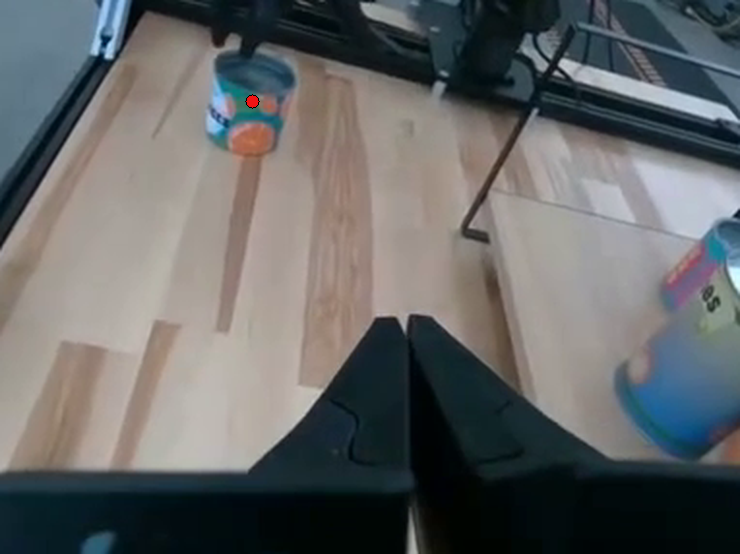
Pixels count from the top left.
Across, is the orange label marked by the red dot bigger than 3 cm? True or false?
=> True
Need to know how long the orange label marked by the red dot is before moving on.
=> I'd put the orange label marked by the red dot at 8.5 cm.
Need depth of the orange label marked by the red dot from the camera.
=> It's about 47.1 cm away.
